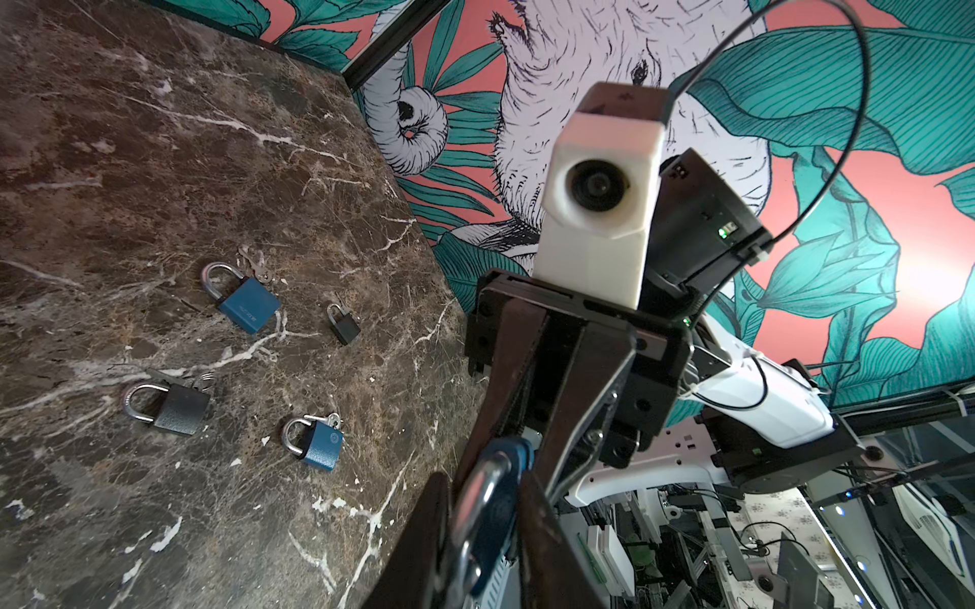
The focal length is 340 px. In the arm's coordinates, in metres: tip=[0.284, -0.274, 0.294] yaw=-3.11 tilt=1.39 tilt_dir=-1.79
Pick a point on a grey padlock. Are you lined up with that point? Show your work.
Grey padlock: pixel (169, 409)
Spot straight below the gripper: (474, 491)
Offset right in the picture: about -0.024 m
Offset up in the picture: about 0.099 m
Picture right, in the arm's axes = (cos(yaw), sin(yaw)) = (cos(-3.11), sin(-3.11)) = (-1.000, -0.032)
Picture up, in the arm's axes = (-sin(yaw), cos(yaw)) = (0.032, -1.000)
Move = offset right * picture right + offset up * picture up = -0.024 * (-1.000, -0.032) + 0.099 * (0.032, -1.000) = (0.027, -0.098) m
Target = tip + move = (0.284, -0.274) + (0.027, -0.098) = (0.311, -0.372) m
Length of the move = sqrt(0.027^2 + (-0.098)^2) = 0.102 m
Lined up (within 0.02 m)? 0.102 >= 0.02, so no
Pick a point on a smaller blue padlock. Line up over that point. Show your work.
Smaller blue padlock: pixel (315, 445)
Spot straight below the gripper: (474, 491)
Offset right in the picture: about 0.099 m, ignoring height (the point only appears left of the landing spot because of the viewpoint)
Offset up in the picture: about 0.115 m
Picture right, in the arm's axes = (cos(yaw), sin(yaw)) = (cos(-3.11), sin(-3.11)) = (-1.000, -0.032)
Picture up, in the arm's axes = (-sin(yaw), cos(yaw)) = (0.032, -1.000)
Move = offset right * picture right + offset up * picture up = 0.099 * (-1.000, -0.032) + 0.115 * (0.032, -1.000) = (-0.095, -0.118) m
Target = tip + move = (0.284, -0.274) + (-0.095, -0.118) = (0.189, -0.392) m
Length of the move = sqrt((-0.095)^2 + (-0.118)^2) = 0.151 m
Lined up before the move (within 0.02 m)? 0.151 >= 0.02, so no
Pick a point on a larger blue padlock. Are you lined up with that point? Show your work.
Larger blue padlock: pixel (248, 311)
Spot straight below the gripper: (474, 491)
Offset right in the picture: about -0.014 m
Offset up in the picture: about 0.199 m
Picture right, in the arm's axes = (cos(yaw), sin(yaw)) = (cos(-3.11), sin(-3.11)) = (-1.000, -0.032)
Picture up, in the arm's axes = (-sin(yaw), cos(yaw)) = (0.032, -1.000)
Move = offset right * picture right + offset up * picture up = -0.014 * (-1.000, -0.032) + 0.199 * (0.032, -1.000) = (0.020, -0.199) m
Target = tip + move = (0.284, -0.274) + (0.020, -0.199) = (0.304, -0.473) m
Length of the move = sqrt(0.020^2 + (-0.199)^2) = 0.200 m
Lined up (within 0.02 m)? 0.200 >= 0.02, so no
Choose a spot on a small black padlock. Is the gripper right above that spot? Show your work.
Small black padlock: pixel (344, 326)
Spot straight below the gripper: (474, 491)
Offset right in the picture: about 0.089 m, ignoring height (the point only appears left of the landing spot because of the viewpoint)
Offset up in the picture: about 0.253 m
Picture right, in the arm's axes = (cos(yaw), sin(yaw)) = (cos(-3.11), sin(-3.11)) = (-1.000, -0.032)
Picture up, in the arm's axes = (-sin(yaw), cos(yaw)) = (0.032, -1.000)
Move = offset right * picture right + offset up * picture up = 0.089 * (-1.000, -0.032) + 0.253 * (0.032, -1.000) = (-0.081, -0.256) m
Target = tip + move = (0.284, -0.274) + (-0.081, -0.256) = (0.203, -0.530) m
Length of the move = sqrt((-0.081)^2 + (-0.256)^2) = 0.269 m
Lined up (within 0.02 m)? 0.269 >= 0.02, so no
